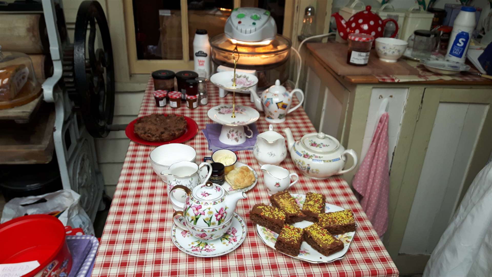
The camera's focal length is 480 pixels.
The z-distance from the camera to the pink polka dot tea towel is 1.71 meters.
The z-distance from the camera to the plate of cake slices at pixel (304, 226) is 1.29 meters.
The z-distance from the camera to the red plate at pixel (179, 140) is 1.61 meters.
The z-distance from the camera to the white floral teapot at pixel (207, 204) is 1.17 meters.
The z-distance from the camera to pixel (23, 112) is 1.60 meters.
The z-distance from the camera to pixel (279, 2) is 2.13 meters.
